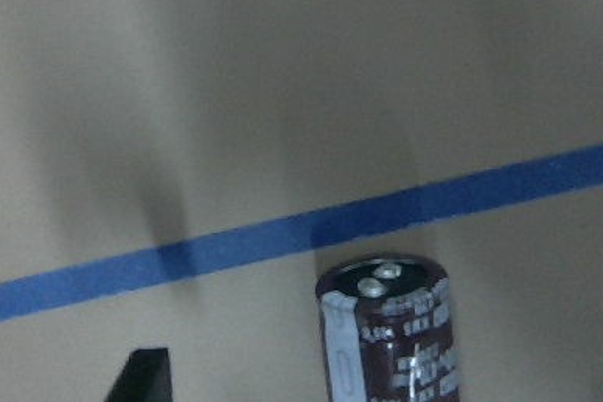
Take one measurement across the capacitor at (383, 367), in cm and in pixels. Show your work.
Physical size ≈ 2.8 cm
Opposite edges: (328, 374), (456, 359)
Apparent size = √((456 − 328)² + (374 − 359)²) = 129 px
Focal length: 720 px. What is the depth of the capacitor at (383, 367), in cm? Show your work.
Distance from the camera = focal length × physical size / apparent size = 720 × 2.8 / 129 = 15.6 cm
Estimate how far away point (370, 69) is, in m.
0.170
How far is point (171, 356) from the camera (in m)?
0.184
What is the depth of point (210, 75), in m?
0.172
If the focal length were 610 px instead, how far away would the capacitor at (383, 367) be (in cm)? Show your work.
Distance from the camera = focal length × physical size / apparent size = 610 × 2.8 / 129 = 13.2 cm
